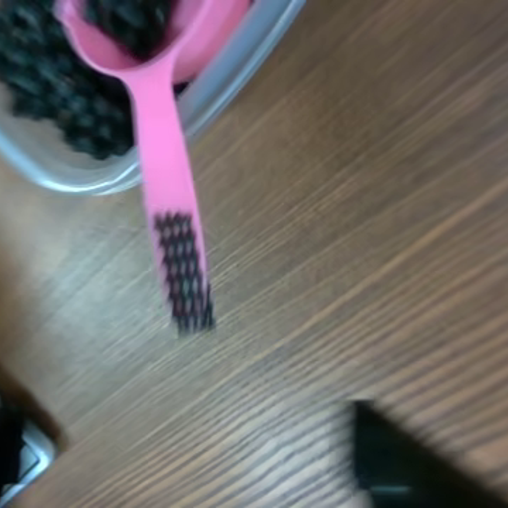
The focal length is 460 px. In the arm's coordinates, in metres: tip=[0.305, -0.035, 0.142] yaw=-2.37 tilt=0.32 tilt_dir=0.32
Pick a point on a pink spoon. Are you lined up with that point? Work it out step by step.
Pink spoon: pixel (179, 64)
Spot straight below the gripper: (277, 239)
Offset right in the image: about -0.027 m
Offset up in the image: about 0.077 m
Image right, in the arm's axes = (cos(yaw), sin(yaw)) = (cos(-2.37), sin(-2.37)) = (-0.717, -0.697)
Image up, in the arm's axes = (-sin(yaw), cos(yaw)) = (0.697, -0.717)
Move = offset right * image right + offset up * image up = -0.027 * (-0.717, -0.697) + 0.077 * (0.697, -0.717) = (0.073, -0.036) m
Goal = tip + move = (0.305, -0.035) + (0.073, -0.036) = (0.378, -0.071) m
Distance to move = sqrt(0.073^2 + (-0.036)^2) = 0.081 m
Lined up (within 0.02 m)? 0.081 >= 0.02, so no
